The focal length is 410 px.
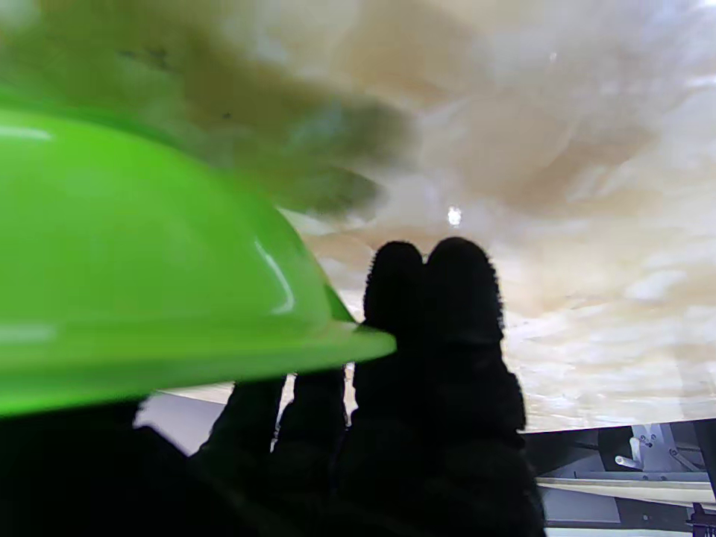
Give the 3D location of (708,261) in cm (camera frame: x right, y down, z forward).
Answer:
(12.3, -0.2, 16.0)

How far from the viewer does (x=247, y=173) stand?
12.5cm

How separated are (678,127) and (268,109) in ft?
0.33

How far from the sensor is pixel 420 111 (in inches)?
4.17

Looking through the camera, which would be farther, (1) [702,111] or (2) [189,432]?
(2) [189,432]

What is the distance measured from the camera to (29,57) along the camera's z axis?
9.3cm

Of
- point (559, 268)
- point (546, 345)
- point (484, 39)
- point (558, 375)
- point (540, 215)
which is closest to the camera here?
point (484, 39)

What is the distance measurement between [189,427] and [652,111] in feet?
1.85

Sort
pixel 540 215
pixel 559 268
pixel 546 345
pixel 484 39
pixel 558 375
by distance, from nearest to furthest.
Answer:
pixel 484 39
pixel 540 215
pixel 559 268
pixel 546 345
pixel 558 375

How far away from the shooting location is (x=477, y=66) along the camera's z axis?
95mm

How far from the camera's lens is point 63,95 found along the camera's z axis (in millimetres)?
98

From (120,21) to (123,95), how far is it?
0.02 metres

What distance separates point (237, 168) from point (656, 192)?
4.86 inches

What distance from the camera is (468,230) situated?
149 mm

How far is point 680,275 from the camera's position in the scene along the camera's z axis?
169 mm

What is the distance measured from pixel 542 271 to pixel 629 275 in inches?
1.25

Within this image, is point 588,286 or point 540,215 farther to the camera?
point 588,286

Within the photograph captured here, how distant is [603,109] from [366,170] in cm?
6.0

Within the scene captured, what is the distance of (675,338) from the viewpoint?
223 mm

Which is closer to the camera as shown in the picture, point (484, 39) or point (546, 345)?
point (484, 39)

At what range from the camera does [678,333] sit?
217 mm

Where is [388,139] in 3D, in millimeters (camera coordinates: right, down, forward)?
(8, -35, 114)

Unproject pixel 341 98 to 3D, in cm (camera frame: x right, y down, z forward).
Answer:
(-0.5, -4.2, 10.3)
